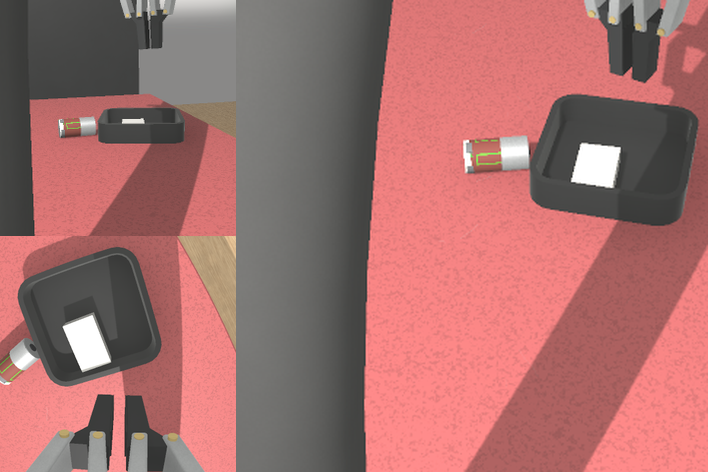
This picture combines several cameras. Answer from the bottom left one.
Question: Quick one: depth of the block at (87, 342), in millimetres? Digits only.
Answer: 241

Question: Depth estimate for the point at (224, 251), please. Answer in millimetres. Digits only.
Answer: 1007

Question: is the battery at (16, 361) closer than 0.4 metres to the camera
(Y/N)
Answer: Y

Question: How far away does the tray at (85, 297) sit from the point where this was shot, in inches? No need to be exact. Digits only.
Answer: 10

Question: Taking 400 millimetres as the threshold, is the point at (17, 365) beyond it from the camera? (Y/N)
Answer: N

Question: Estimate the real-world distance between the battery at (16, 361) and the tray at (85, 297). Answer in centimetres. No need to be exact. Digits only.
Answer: 9

